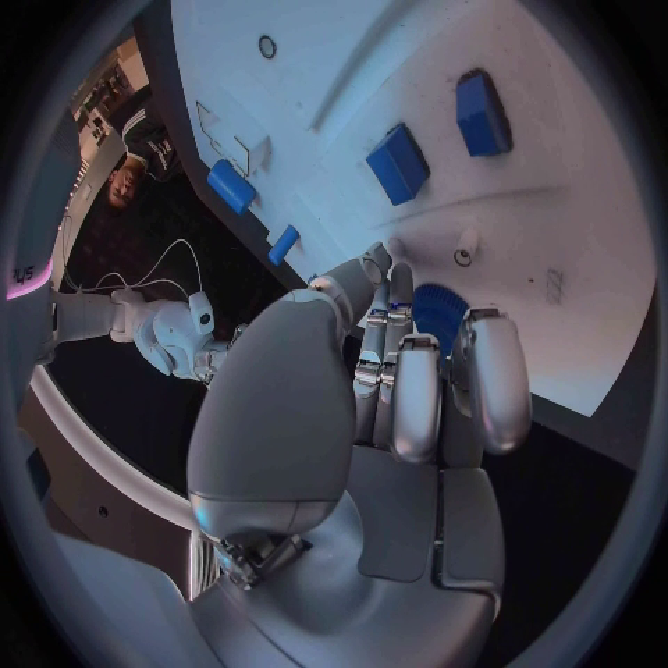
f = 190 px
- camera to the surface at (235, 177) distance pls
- 7.1 in.
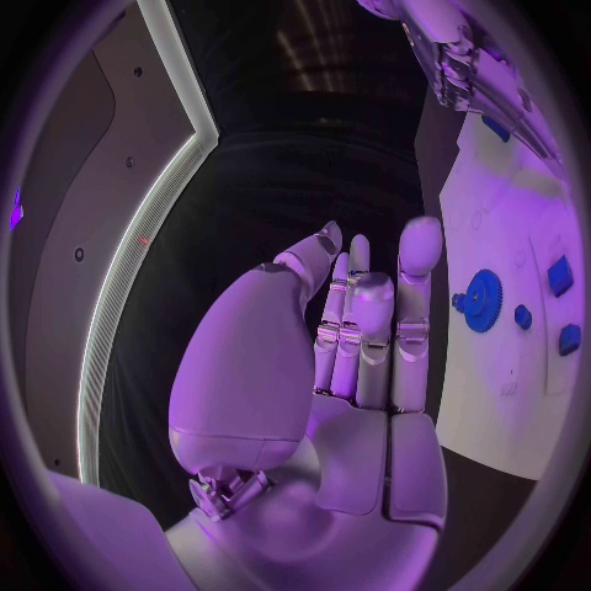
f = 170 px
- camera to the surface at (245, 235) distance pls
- 32.4 in.
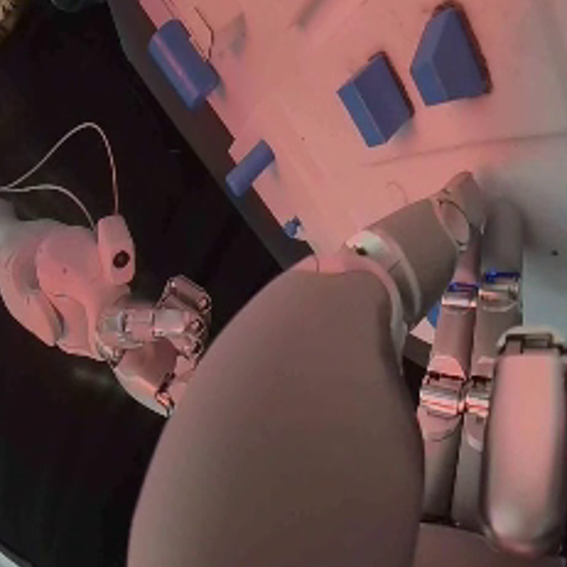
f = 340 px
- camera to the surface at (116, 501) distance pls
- 48.0 in.
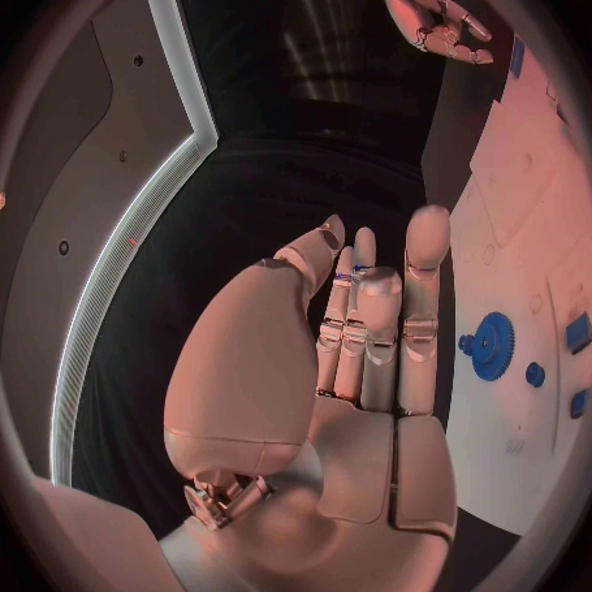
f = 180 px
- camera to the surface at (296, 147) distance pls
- 41.1 in.
